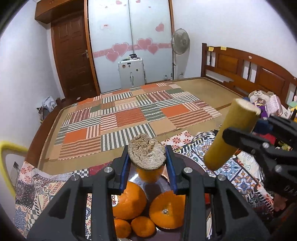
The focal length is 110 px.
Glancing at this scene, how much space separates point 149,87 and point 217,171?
1081 mm

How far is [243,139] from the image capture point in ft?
0.254

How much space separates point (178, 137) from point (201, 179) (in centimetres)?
51.1

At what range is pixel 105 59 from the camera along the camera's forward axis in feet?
5.275

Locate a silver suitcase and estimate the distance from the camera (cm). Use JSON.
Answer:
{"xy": [131, 74], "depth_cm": 154.4}

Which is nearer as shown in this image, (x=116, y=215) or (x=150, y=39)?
(x=116, y=215)

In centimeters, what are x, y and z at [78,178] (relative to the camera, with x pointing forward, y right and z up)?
(6.3, -5.1, -4.3)

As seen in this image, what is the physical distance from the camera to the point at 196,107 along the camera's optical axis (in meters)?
0.784

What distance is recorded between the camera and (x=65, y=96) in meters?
2.120

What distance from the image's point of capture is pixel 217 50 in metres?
1.033

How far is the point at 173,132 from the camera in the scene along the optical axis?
593 mm

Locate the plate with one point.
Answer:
(187, 161)

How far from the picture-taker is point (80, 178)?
2.56 inches

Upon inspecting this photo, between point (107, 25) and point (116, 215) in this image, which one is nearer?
point (116, 215)

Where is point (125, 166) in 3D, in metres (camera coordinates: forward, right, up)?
(0.086, -0.019, -0.038)

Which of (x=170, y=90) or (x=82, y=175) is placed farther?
(x=170, y=90)

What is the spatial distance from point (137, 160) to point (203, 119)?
0.676 m

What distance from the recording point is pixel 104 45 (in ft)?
4.823

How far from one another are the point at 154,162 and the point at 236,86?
4.595 ft
